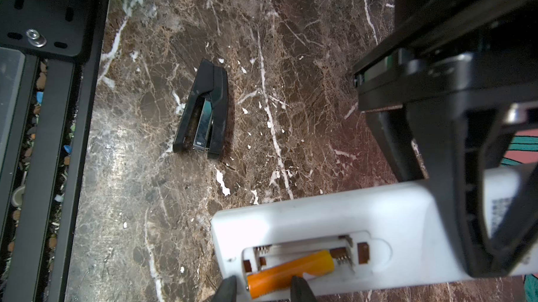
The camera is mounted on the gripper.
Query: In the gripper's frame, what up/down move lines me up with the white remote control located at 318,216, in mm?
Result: 30 mm up
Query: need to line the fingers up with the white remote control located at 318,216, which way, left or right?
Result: right
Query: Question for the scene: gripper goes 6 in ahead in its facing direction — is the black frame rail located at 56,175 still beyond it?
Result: no
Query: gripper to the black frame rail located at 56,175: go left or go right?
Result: left
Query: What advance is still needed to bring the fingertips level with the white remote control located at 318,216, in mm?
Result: approx. 12 mm
